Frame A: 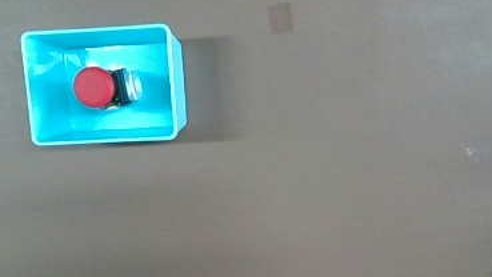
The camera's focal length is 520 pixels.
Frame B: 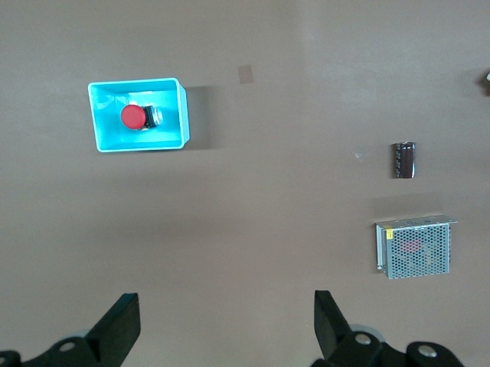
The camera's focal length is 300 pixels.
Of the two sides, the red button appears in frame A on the left.
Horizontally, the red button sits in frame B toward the left.
